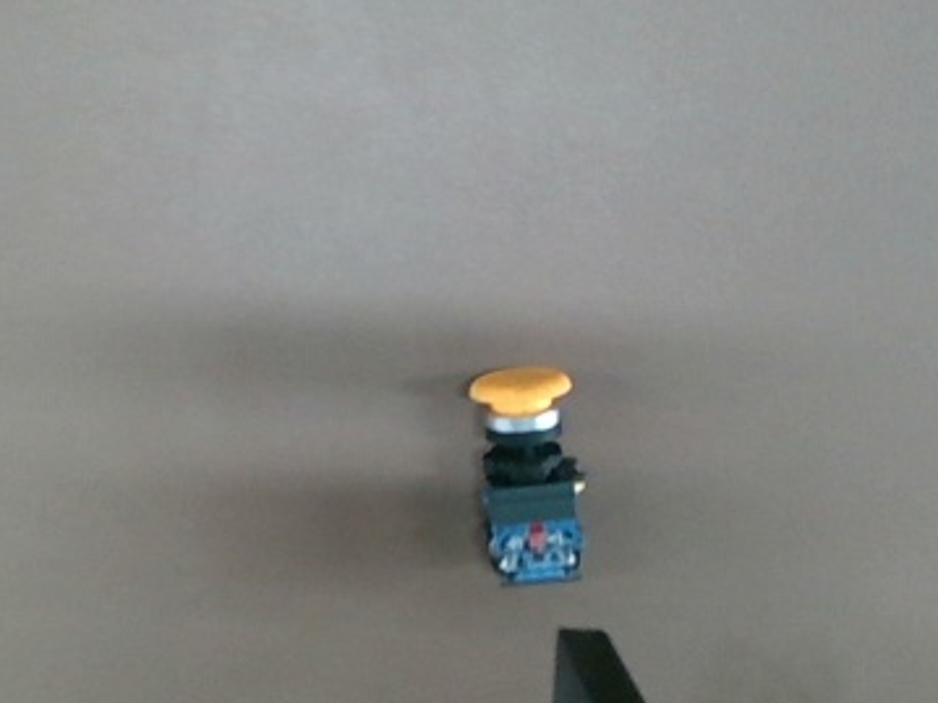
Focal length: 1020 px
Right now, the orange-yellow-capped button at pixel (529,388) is 24.6 centimetres from the gripper tips.
